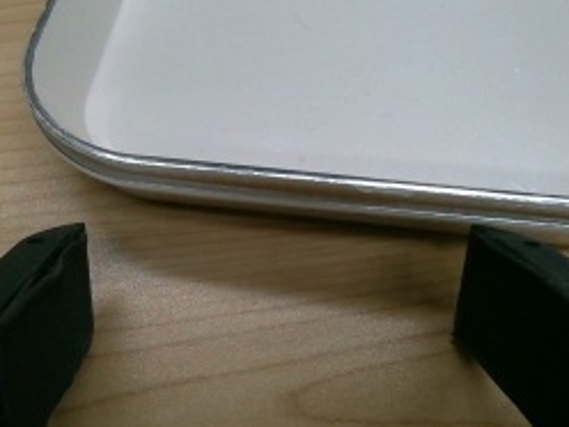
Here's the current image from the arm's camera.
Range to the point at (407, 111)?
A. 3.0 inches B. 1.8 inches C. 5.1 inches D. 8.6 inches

C

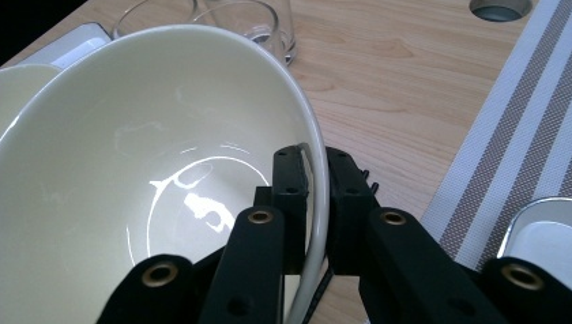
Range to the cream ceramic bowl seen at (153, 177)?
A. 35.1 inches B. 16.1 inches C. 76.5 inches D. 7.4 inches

D

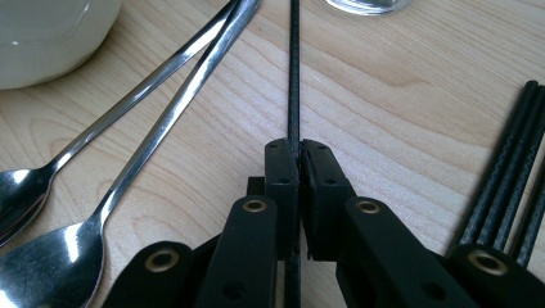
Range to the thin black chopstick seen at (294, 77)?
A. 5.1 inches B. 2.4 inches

A

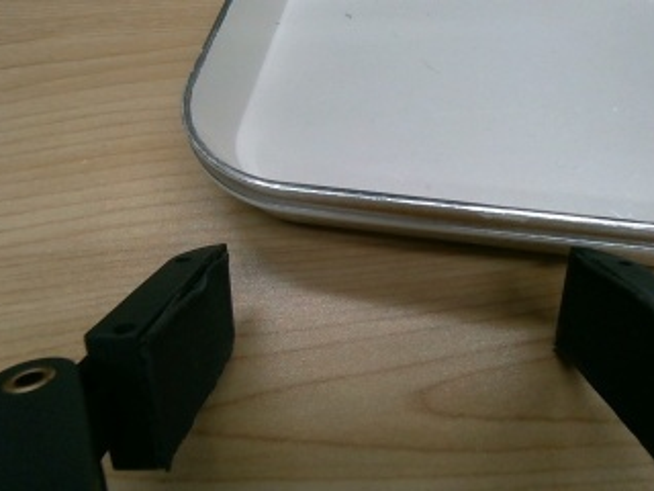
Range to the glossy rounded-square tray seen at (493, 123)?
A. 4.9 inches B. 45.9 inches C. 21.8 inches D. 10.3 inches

A

